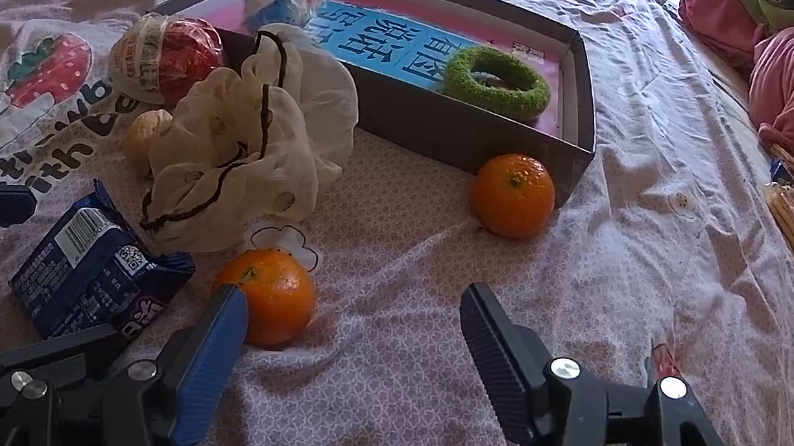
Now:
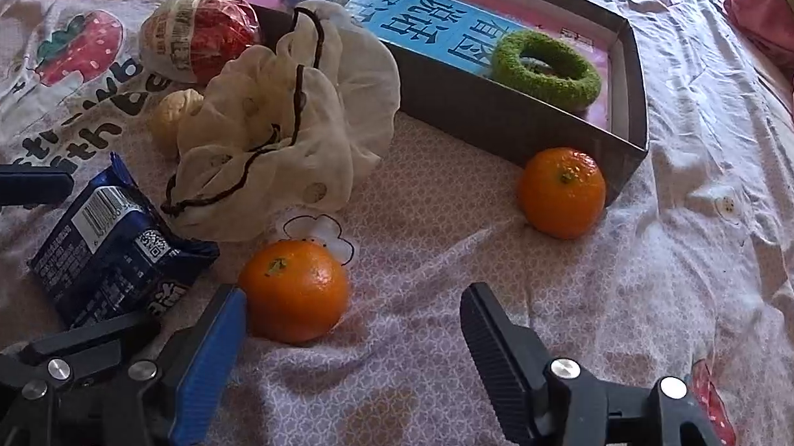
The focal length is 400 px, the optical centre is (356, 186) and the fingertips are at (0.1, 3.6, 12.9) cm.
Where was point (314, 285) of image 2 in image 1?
[284, 290]
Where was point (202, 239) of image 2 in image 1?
[179, 251]
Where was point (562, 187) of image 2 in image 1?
[512, 190]
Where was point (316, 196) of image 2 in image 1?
[284, 205]
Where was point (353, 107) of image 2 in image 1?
[314, 124]
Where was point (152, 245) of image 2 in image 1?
[130, 258]
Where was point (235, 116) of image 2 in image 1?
[203, 134]
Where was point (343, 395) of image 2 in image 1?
[315, 392]
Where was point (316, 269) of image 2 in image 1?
[286, 275]
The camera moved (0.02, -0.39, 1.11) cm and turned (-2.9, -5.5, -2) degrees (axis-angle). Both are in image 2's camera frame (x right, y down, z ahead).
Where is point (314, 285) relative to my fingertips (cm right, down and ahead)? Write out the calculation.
Match in image 1: (284, 290)
Lens distortion: small
Corrected for the turn = (284, 290) rotated by (2.9, 5.5, 2) degrees = (321, 266)
Disparity in y = 266 - 285 = -19 px
Pixels from centre = 266 - 186 = 80 px
Depth = (focal length * move down - pixels from centre * move ahead) / disparity = (400 * (-0.39) - 80 * 1.11) / (-19) = (-156 - 88.8) / (-19) = -244.8 / (-19) = 12.9 cm
Right of the camera = (x - centre x) * depth / focal length = (314 - 356) * 12.9 / 400 = -1.4 cm
Down from the camera = (y - centre y) * depth / focal length = (285 - 186) * 12.9 / 400 = 3.2 cm
Offset = (right, down, depth) - fingertips = (-1.4, 3.2, 12.9) - (0.1, 3.6, 12.9) = (-1.5, -0.4, 0.0) cm
Is that point where the fingertips would close? yes
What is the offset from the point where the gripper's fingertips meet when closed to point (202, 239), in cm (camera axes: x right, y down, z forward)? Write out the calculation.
Match in image 1: (179, 251)
Lens distortion: too large to triangulate
Depth by eye: about 13.0 cm
Right of the camera: about -5.3 cm
Down from the camera: about 1.8 cm
Offset = (right, down, depth) - fingertips = (-5.3, 1.8, 13.0) - (0.1, 3.6, 12.9) = (-5.4, -1.8, 0.1) cm
Is that point where the fingertips would close? no
